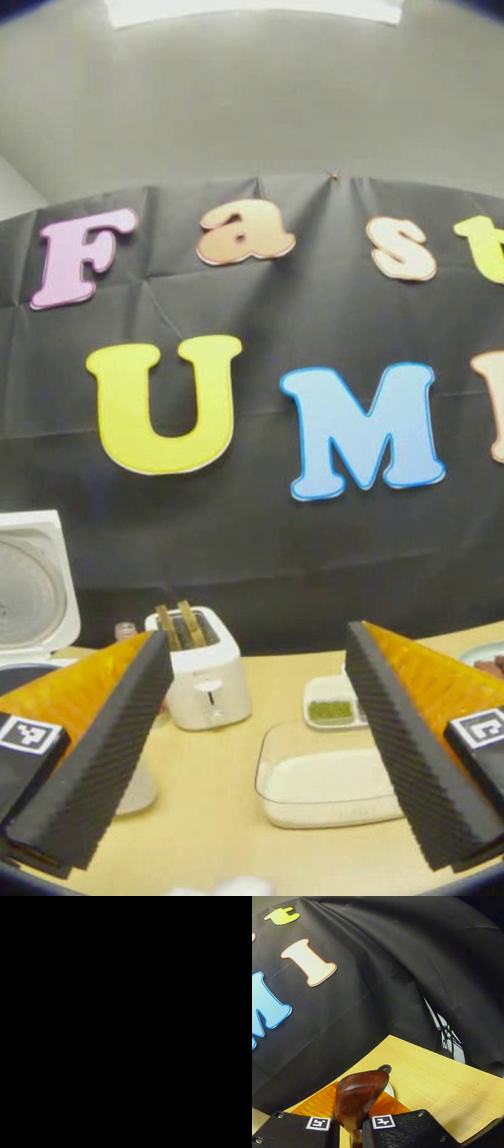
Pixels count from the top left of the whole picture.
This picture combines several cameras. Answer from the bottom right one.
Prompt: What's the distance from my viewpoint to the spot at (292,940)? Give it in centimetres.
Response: 44.0

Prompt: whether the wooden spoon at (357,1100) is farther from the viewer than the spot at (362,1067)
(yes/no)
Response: No

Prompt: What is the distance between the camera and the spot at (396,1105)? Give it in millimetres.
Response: 87

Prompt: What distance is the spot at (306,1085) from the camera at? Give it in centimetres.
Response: 51.3

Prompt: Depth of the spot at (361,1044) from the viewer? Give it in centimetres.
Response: 63.9

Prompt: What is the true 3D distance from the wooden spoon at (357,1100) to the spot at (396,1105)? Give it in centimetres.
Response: 4.9

